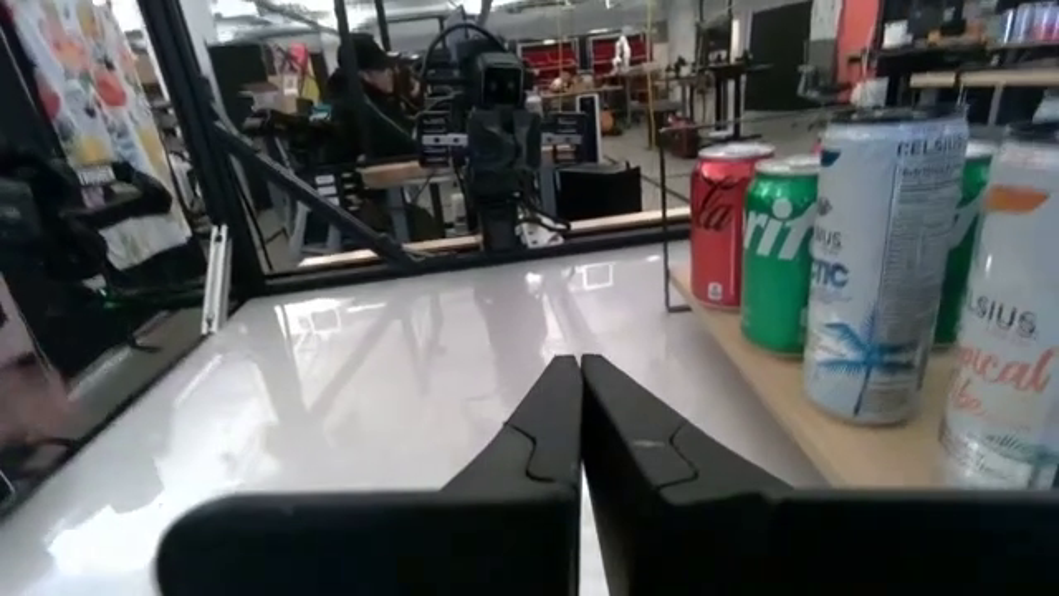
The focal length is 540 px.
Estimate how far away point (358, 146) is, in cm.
232.1
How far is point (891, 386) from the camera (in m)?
0.264
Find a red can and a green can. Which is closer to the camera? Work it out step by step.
Red can: pixel (722, 173), depth ≈ 39.2 cm
Green can: pixel (781, 196), depth ≈ 31.4 cm
Depths: 31.4 < 39.2
Answer: green can
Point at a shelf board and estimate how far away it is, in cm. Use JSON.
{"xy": [866, 456], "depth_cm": 25.9}
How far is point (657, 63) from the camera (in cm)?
490.7
